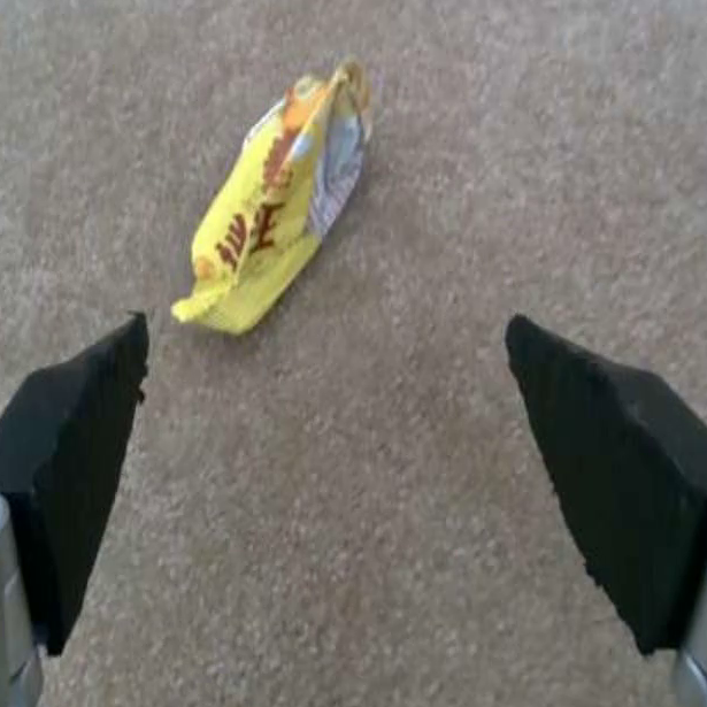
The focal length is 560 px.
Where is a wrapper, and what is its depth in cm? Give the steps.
Location: (277, 205)
Endpoints: (230, 172), (331, 226)
Apparent size = sqrt((331 - 230)^2 + (226 - 172)^2) = 115 px
Actual size: about 4.9 cm
Distance = focal length * actual size / apparent size = 560 * 4.9 / 115 = 23.9 cm
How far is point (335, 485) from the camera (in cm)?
20.8
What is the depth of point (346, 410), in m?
0.22
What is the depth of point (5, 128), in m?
0.33
